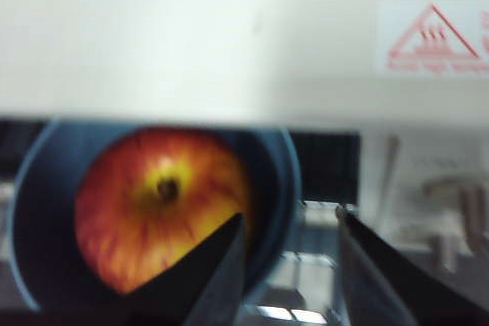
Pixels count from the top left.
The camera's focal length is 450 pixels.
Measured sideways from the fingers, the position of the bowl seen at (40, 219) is 10.8 cm to the left.
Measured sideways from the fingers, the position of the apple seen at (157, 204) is 5.2 cm to the left.
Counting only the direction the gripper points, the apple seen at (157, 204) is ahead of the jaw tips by 3.6 cm.
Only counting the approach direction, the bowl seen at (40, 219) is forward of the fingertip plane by 5.3 cm.
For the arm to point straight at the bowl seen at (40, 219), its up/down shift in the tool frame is 3.0 cm down.
